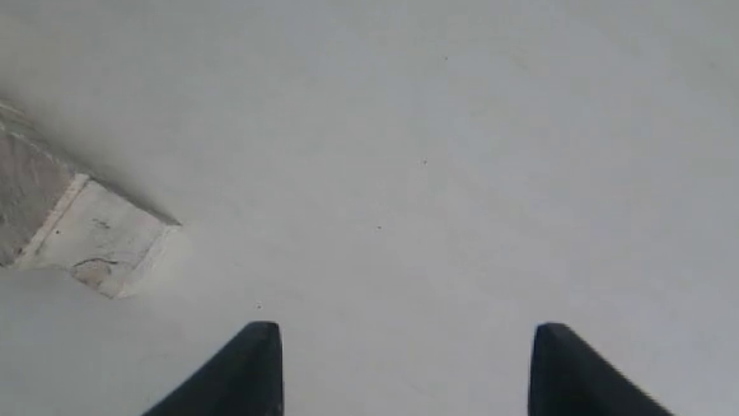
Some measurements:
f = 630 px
State the lateral offset of the smallest cube at x=108, y=239 with respect to the gripper tips.
A. left by 12.8 centimeters
B. right by 12.8 centimeters
=> A
In the direction the gripper is pointing, how far off is the smallest cube at x=108, y=239?
A. 7.1 centimeters
B. 4.9 centimeters
C. 15.2 centimeters
D. 10.4 centimeters
=> C
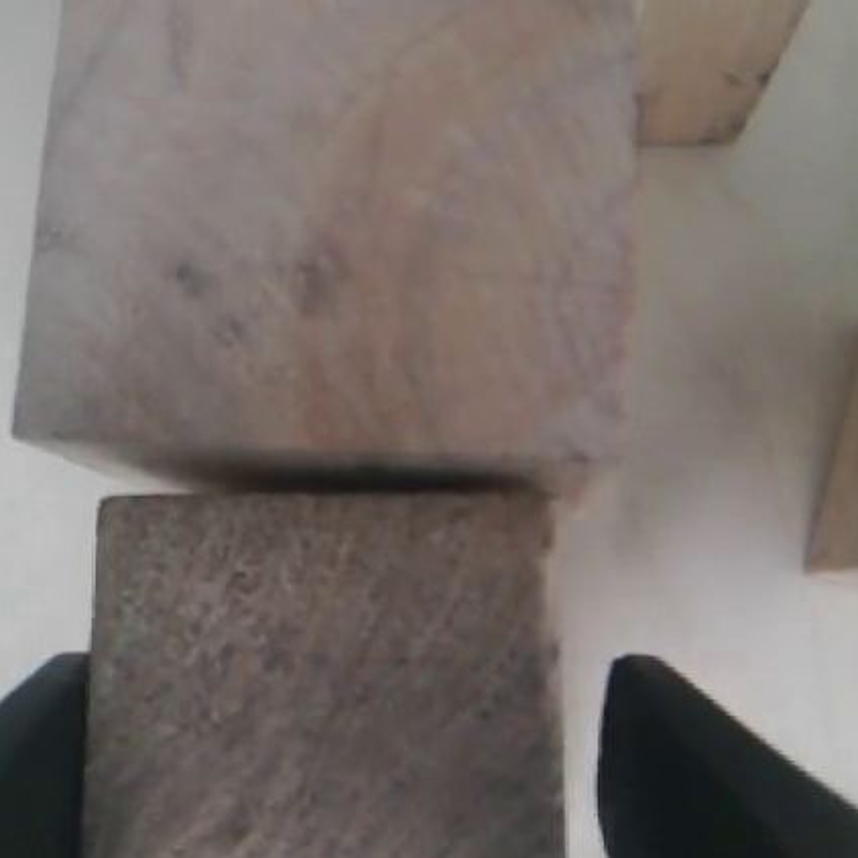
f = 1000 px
State the lateral offset of the larger pale wooden cube at x=326, y=224 with respect to the gripper tips.
=> Left by 0.2 centimeters.
